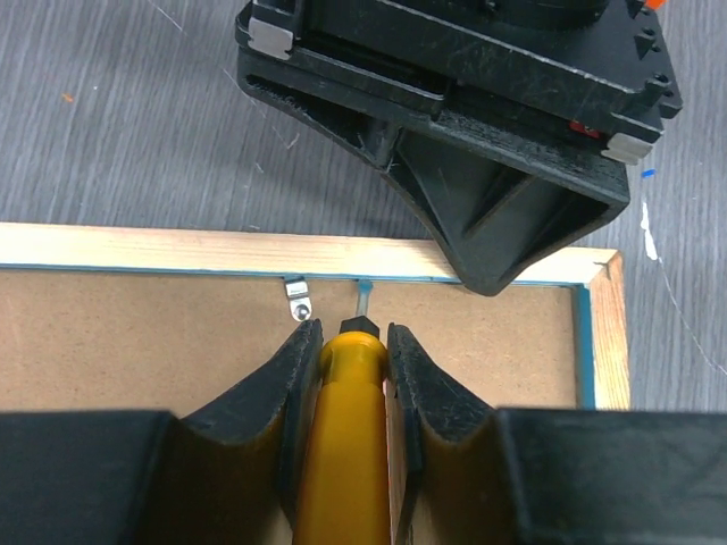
Give the depth of the spot at pixel (260, 336) relative to the camera.
A. 51.5 centimeters
B. 36.6 centimeters
C. 18.5 centimeters
D. 26.0 centimeters
Answer: C. 18.5 centimeters
Give the depth of the spot at pixel (252, 144) relative to the camera.
A. 30.2 centimeters
B. 20.5 centimeters
Answer: B. 20.5 centimeters
Give the depth of the spot at pixel (191, 105) relative to the camera.
A. 4.9 centimeters
B. 20.3 centimeters
C. 12.6 centimeters
D. 7.9 centimeters
Answer: B. 20.3 centimeters
Give the depth of the spot at pixel (640, 150) relative to the camera.
A. 5.1 centimeters
B. 1.1 centimeters
C. 2.4 centimeters
D. 10.8 centimeters
Answer: D. 10.8 centimeters
Give the depth of the spot at pixel (476, 40) relative to the camera.
A. 6.6 centimeters
B. 9.6 centimeters
C. 14.1 centimeters
D. 20.6 centimeters
Answer: B. 9.6 centimeters
Give the depth of the spot at pixel (685, 100) relative to the camera.
A. 24.0 centimeters
B. 13.2 centimeters
Answer: A. 24.0 centimeters
The spot at pixel (640, 150) and the spot at pixel (476, 40): distance?
A. 7.2 centimeters
B. 11.6 centimeters
C. 2.8 centimeters
D. 4.5 centimeters
Answer: D. 4.5 centimeters
In this picture, how far from the camera is the spot at pixel (253, 446)?
A. 3.4 centimeters
B. 5.6 centimeters
Answer: B. 5.6 centimeters
